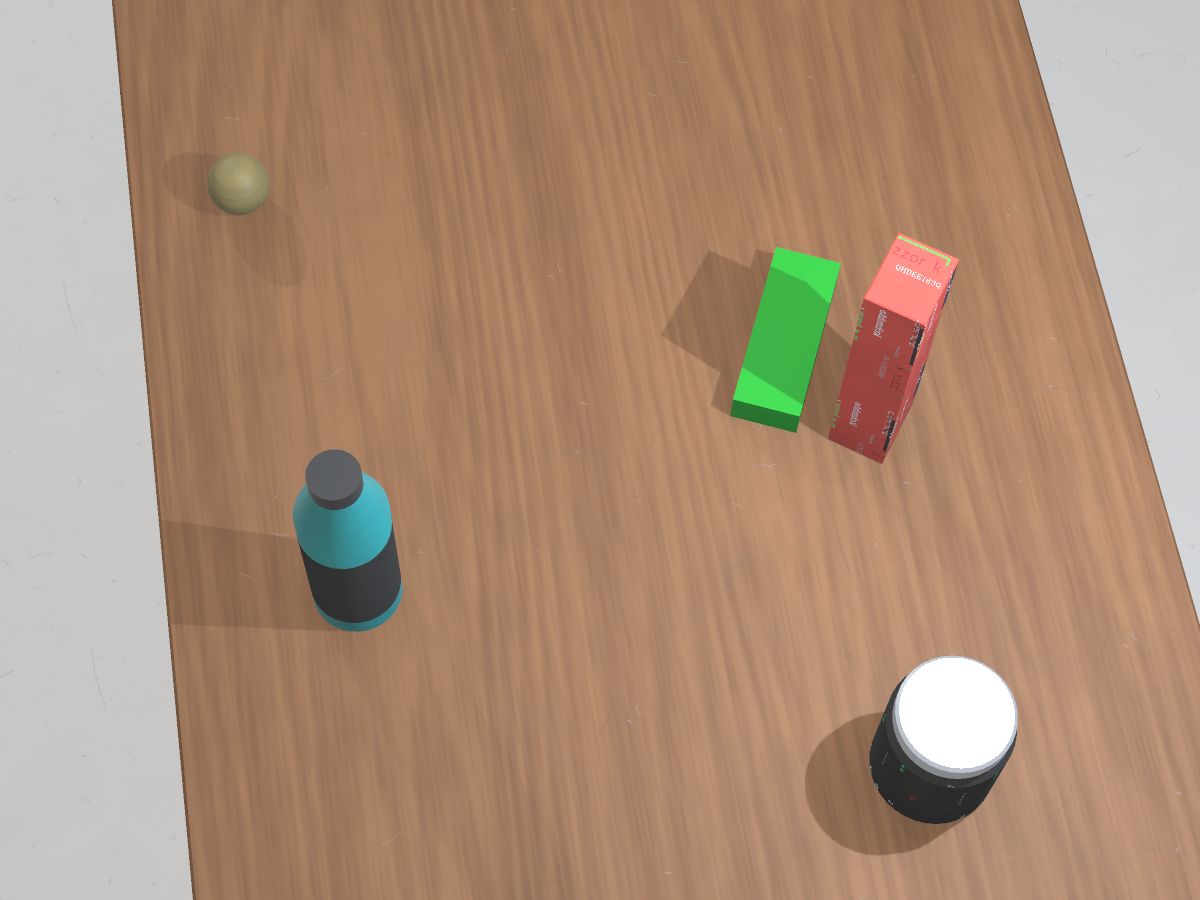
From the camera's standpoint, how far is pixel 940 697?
1.26m

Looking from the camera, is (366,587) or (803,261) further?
(803,261)

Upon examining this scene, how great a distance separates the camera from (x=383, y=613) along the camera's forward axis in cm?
136.1

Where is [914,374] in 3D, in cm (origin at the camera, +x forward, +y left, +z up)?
(134.4, -18.3, 4.4)

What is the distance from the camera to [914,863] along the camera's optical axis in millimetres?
1318

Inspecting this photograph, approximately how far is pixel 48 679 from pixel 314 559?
33.85 inches

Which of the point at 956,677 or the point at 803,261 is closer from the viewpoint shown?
the point at 956,677

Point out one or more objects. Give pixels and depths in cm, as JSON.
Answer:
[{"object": "jar", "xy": [943, 739], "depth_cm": 124.7}, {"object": "box", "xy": [891, 346], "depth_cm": 129.5}]

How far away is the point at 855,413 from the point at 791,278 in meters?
0.11

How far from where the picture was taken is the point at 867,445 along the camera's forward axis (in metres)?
1.41

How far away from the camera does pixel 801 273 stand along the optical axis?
57.17 inches

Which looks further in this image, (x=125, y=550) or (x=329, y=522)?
(x=125, y=550)

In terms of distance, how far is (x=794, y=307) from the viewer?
1442 mm

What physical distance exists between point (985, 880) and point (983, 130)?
505mm

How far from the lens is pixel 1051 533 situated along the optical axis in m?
1.41

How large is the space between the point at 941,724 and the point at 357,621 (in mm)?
347

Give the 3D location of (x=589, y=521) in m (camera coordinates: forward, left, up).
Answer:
(1.404, 0.006, -0.044)

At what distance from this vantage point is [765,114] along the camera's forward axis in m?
1.53
